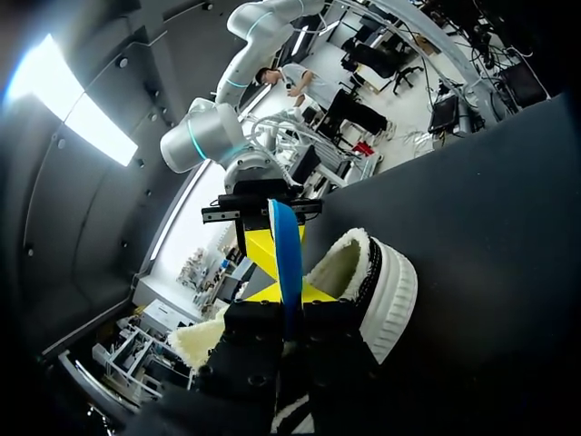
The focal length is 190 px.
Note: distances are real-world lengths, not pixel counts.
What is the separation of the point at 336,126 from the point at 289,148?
0.706 metres

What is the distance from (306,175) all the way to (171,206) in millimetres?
3603

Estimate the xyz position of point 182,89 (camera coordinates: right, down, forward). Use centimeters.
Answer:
(-185.2, -209.0, 232.7)

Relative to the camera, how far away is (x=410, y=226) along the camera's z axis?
0.142 m

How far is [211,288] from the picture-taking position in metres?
3.847

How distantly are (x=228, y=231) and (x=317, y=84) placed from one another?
138.77 inches

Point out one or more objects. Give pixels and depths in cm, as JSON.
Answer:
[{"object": "thin blue insole", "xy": [289, 254], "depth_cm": 8.8}]

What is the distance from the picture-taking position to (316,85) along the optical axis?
1.788 m

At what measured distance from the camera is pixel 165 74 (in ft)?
5.737

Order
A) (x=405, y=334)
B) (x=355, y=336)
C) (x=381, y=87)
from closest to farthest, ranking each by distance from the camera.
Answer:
(x=355, y=336) → (x=405, y=334) → (x=381, y=87)

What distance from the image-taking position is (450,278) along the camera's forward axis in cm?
8.3

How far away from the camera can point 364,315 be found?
92 millimetres

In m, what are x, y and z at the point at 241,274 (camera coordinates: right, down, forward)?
(-0.433, 0.524, 1.557)

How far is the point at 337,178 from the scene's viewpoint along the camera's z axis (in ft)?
5.033

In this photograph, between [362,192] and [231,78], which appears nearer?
[362,192]

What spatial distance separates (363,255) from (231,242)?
4.406m

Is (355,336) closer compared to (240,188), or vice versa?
(355,336)

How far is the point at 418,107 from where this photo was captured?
5.098ft
